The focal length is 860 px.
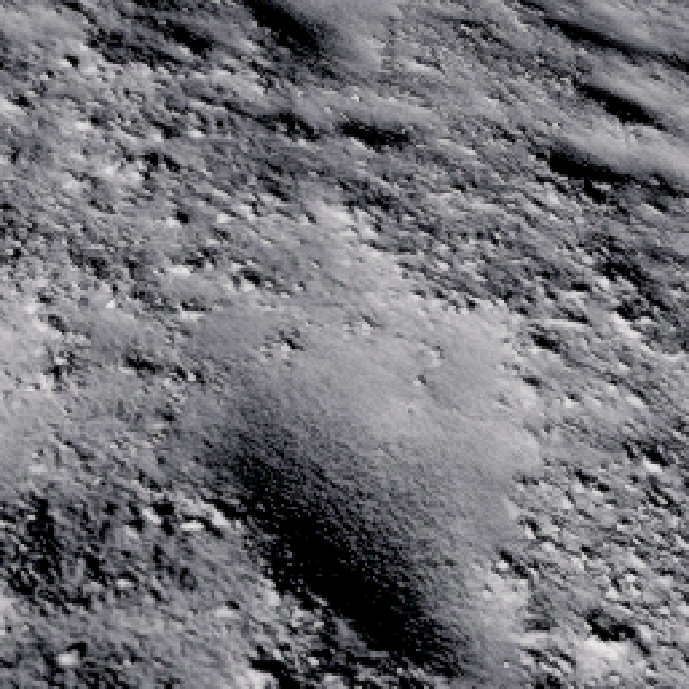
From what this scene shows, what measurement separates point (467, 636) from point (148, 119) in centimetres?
325

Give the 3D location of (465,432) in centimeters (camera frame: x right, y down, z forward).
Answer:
(51, 35, 357)

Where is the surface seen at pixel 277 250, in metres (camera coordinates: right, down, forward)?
(-0.29, -0.46, 4.24)

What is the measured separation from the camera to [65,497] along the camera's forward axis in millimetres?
3238

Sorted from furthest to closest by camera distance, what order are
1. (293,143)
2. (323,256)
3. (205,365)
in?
(293,143)
(323,256)
(205,365)

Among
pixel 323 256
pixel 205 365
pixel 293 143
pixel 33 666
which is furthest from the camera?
pixel 293 143

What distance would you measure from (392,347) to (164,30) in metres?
2.97

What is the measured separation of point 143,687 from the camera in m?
2.82

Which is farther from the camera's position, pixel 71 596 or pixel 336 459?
pixel 336 459

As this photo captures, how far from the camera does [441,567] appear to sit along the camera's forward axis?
3144 mm

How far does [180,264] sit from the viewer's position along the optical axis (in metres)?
4.11

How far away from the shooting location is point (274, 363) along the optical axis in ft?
12.3

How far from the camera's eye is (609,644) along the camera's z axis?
298 centimetres

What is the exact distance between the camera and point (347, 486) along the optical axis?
3.35m

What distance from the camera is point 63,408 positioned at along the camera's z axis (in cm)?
349

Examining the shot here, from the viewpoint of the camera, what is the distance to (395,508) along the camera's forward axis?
3.30 m

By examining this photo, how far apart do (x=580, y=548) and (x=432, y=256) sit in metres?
1.71

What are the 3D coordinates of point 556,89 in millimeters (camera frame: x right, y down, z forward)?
(1513, -1838, 5855)

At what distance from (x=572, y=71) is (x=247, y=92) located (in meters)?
2.48

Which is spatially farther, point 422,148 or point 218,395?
point 422,148

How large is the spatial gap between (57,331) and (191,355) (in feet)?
1.68

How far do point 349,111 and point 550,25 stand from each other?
2.47 meters

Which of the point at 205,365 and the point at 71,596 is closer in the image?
the point at 71,596
